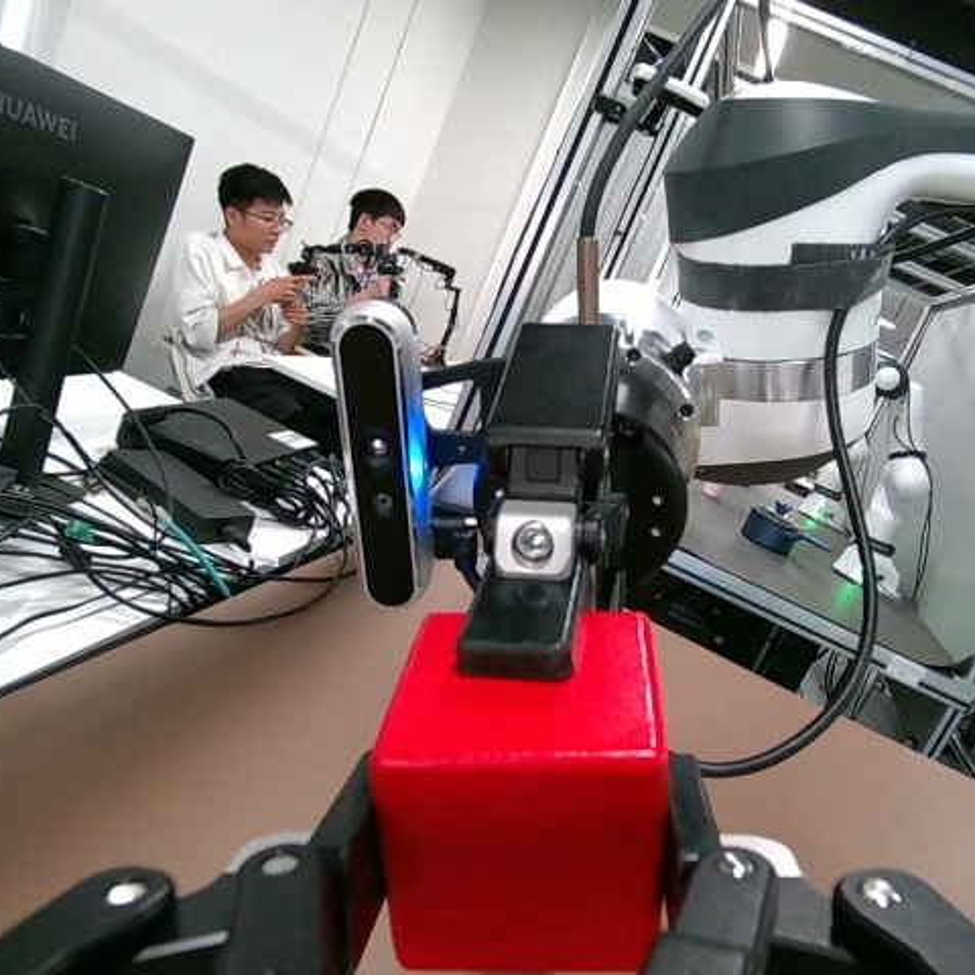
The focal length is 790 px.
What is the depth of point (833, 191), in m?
0.332
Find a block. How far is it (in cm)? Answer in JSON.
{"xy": [523, 815], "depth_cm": 12.3}
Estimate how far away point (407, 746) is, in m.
0.126
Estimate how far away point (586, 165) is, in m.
1.180
